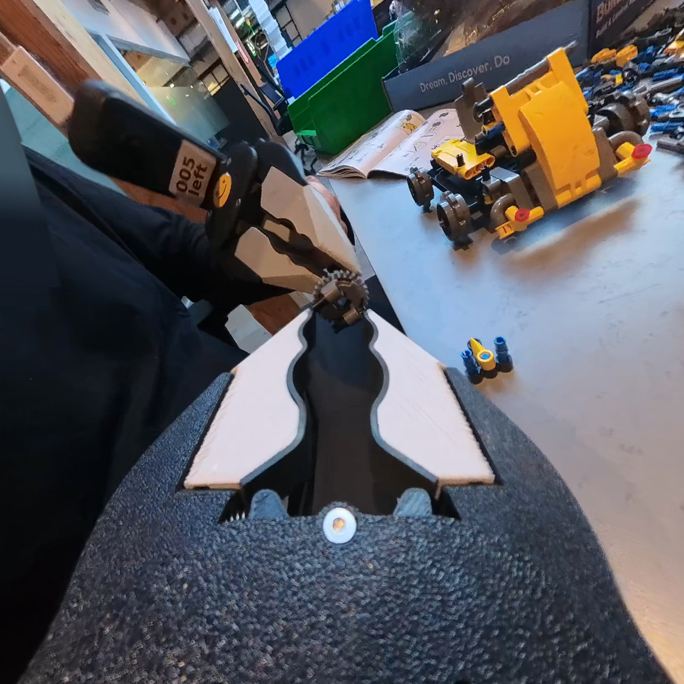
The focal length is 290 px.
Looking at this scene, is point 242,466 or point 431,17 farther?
point 431,17

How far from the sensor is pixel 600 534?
0.100m

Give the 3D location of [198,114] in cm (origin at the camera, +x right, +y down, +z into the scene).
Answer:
(-248.8, -393.1, 496.8)

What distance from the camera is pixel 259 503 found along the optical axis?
0.190 feet

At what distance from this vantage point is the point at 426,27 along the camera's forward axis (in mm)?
430

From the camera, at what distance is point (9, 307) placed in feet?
0.638

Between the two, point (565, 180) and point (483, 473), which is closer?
point (483, 473)

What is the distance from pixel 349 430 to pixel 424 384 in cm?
11.2

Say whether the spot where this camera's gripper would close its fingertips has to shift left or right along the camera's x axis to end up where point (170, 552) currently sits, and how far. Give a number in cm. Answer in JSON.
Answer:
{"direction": "left", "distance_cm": 3.0}

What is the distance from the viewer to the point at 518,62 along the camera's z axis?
1.126 feet

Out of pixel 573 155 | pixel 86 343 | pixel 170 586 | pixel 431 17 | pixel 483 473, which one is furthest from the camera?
pixel 431 17

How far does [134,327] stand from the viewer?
0.253 m

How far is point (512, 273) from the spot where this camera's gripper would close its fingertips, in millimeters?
121

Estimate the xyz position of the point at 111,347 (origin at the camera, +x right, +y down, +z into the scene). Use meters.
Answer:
(-0.185, 0.004, 0.230)

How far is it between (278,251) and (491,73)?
423 mm

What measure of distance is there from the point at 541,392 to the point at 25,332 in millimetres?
315

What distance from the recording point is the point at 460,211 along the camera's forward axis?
203 millimetres

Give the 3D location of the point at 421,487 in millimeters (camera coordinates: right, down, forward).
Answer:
(18, 33, 65)

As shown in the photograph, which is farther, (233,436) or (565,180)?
(565,180)

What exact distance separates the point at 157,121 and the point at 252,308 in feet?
3.311

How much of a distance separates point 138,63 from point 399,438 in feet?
22.412

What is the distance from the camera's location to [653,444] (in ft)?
0.349

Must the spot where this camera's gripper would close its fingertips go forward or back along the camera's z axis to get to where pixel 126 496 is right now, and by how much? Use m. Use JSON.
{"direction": "back", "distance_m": 0.093}

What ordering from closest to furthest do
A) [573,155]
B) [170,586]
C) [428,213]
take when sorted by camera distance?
1. [170,586]
2. [573,155]
3. [428,213]

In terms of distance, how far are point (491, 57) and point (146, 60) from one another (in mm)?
6592

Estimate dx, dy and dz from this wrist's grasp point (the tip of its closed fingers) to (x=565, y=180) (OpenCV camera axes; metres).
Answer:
(0.129, -0.080, 0.013)

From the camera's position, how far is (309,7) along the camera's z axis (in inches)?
186.71
